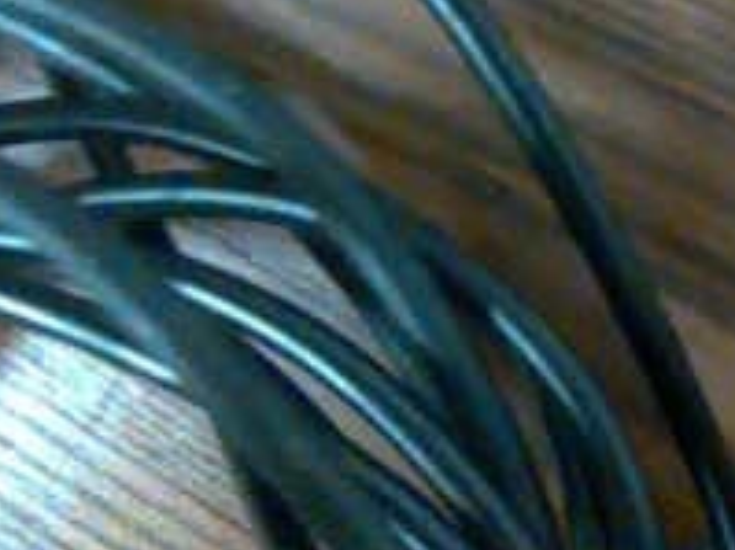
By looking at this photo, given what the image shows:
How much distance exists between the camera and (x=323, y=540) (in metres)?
0.09

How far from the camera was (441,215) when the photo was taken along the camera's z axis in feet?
0.35

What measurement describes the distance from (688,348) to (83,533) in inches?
2.41

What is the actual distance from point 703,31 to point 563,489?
0.04m

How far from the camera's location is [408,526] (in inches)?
3.41

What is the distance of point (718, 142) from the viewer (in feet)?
0.31

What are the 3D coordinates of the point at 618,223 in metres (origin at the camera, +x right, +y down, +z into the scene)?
(0.021, -0.004, 0.097)

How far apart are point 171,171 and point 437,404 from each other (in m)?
0.03

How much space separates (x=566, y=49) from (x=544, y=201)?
0.01 m

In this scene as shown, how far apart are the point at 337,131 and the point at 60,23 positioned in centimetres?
2.3

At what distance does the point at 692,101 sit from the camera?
96 millimetres

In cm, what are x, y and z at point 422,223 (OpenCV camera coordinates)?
(0.5, -0.4, 9.9)

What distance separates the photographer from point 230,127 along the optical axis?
0.313ft

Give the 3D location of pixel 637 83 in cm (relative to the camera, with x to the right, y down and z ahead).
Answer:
(2.2, -1.6, 9.8)

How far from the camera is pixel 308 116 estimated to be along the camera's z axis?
11.0 cm

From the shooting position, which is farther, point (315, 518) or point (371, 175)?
point (371, 175)

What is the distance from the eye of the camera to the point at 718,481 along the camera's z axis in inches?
3.65

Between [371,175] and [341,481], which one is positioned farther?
[371,175]

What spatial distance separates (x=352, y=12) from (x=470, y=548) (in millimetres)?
48

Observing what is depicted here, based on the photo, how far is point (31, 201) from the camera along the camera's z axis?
9.2 cm
